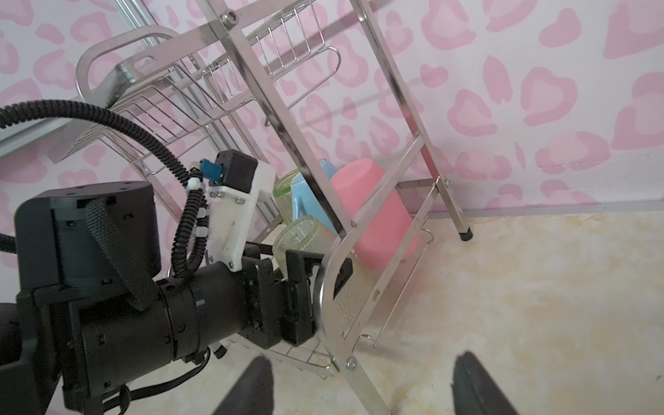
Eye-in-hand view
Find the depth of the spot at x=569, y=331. roughly 29.1 centimetres
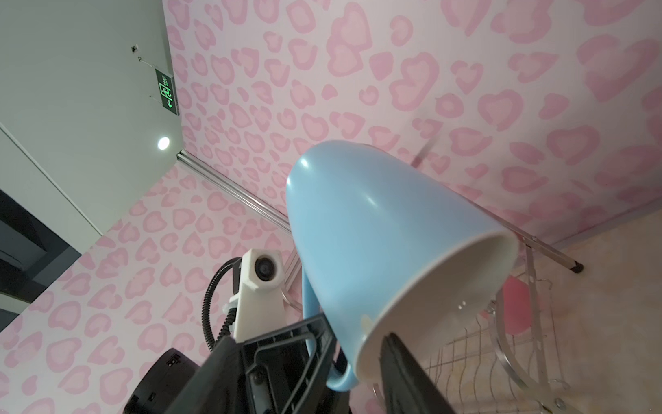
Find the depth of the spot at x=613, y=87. roughly 37.4 centimetres
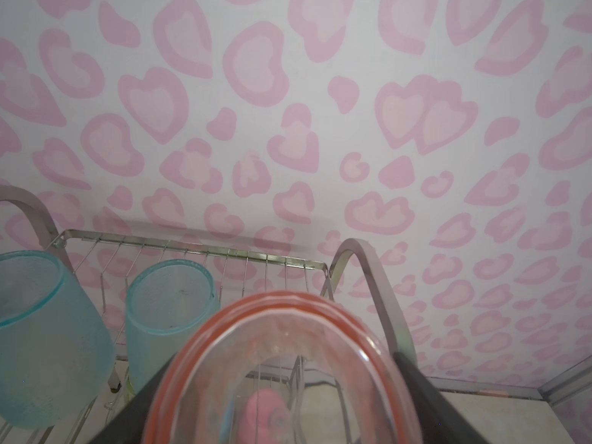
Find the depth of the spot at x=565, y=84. roughly 29.0 centimetres
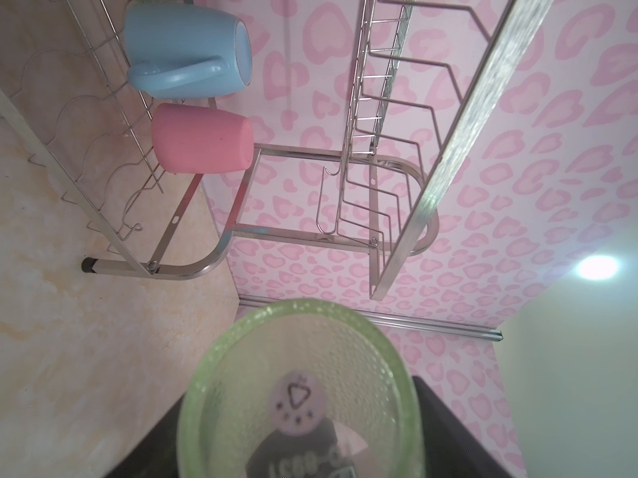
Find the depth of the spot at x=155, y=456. roughly 6.1 centimetres
